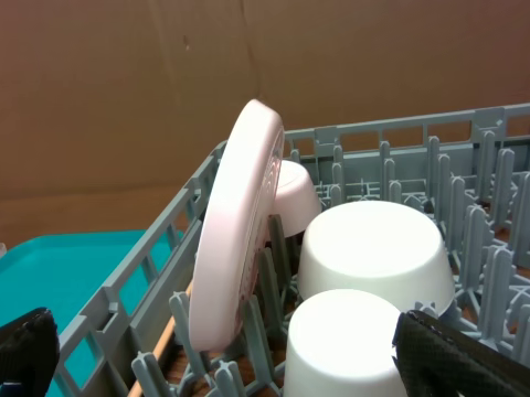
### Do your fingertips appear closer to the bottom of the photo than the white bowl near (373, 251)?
Yes.

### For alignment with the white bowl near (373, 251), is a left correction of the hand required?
no

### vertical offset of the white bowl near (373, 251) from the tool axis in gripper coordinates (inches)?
Move 2.6 inches down.

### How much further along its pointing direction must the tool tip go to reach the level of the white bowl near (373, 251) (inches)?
About 5.4 inches along the axis.

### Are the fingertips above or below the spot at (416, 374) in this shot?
The fingertips appear above the spot at (416, 374) in the shot.

